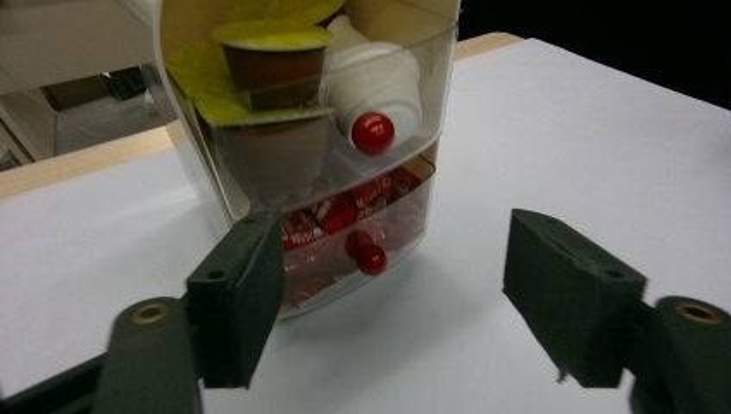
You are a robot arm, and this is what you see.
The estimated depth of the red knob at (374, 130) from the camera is 6in.
